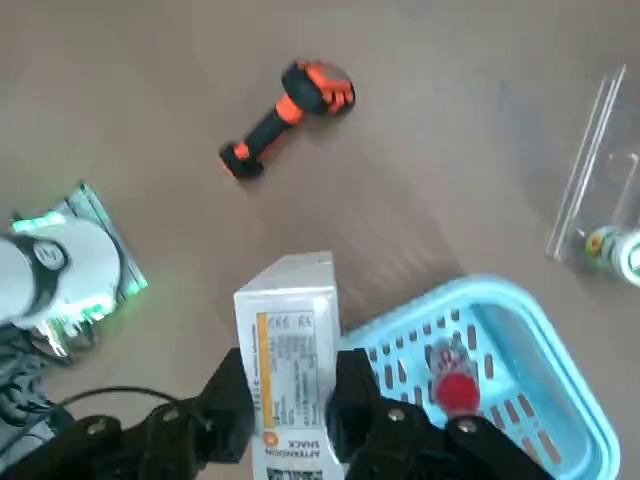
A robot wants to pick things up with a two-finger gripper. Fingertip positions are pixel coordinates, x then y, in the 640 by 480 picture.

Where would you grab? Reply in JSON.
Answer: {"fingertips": [[273, 102], [296, 135]]}

